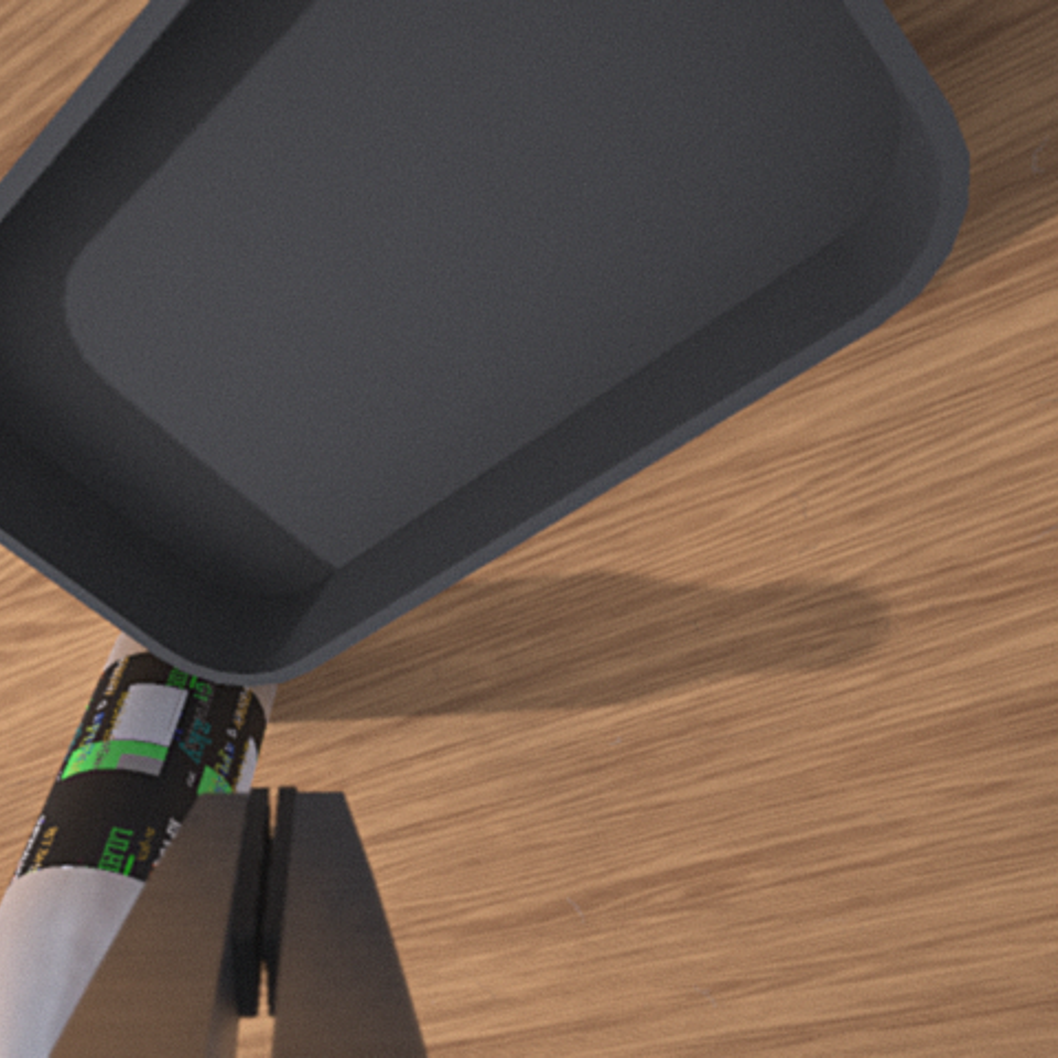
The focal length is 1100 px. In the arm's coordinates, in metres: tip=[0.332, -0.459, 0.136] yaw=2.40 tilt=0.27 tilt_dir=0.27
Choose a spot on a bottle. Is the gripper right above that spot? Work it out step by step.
Bottle: pixel (109, 834)
Going straight down, the gripper lands at: (400, 311)
Gap right in the picture ~ -0.057 m
Gap up in the picture ~ -0.101 m
Picture right, in the arm's axes = (cos(yaw), sin(yaw)) = (cos(2.40), sin(2.40)) = (-0.737, 0.675)
Picture up, in the arm's axes = (-sin(yaw), cos(yaw)) = (-0.675, -0.737)
Move = gap right * picture right + gap up * picture up = -0.057 * (-0.737, 0.675) + (-0.101) * (-0.675, -0.737) = (0.110, 0.036) m
Goal = tip + move = (0.332, -0.459) + (0.110, 0.036) = (0.442, -0.423) m
Length of the move = sqrt(0.110**2 + 0.036**2) = 0.116 m
Lined up (within 0.02 m)? 0.116 >= 0.02, so no
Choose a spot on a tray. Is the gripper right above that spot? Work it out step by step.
Tray: pixel (397, 292)
Going straight down, the gripper lands at: (400, 311)
Gap right in the picture ~ 0.000 m
Gap up in the picture ~ 0.005 m
Picture right, in the arm's axes = (cos(yaw), sin(yaw)) = (cos(2.40), sin(2.40)) = (-0.737, 0.675)
Picture up, in the arm's axes = (-sin(yaw), cos(yaw)) = (-0.675, -0.737)
Move = gap right * picture right + gap up * picture up = 0.000 * (-0.737, 0.675) + 0.005 * (-0.675, -0.737) = (-0.003, -0.004) m
Goal = tip + move = (0.332, -0.459) + (-0.003, -0.004) = (0.329, -0.463) m
Length of the move = sqrt((-0.003)**2 + (-0.004)**2) = 0.005 m
Lined up (within 0.02 m)? 0.005 < 0.02, so yes
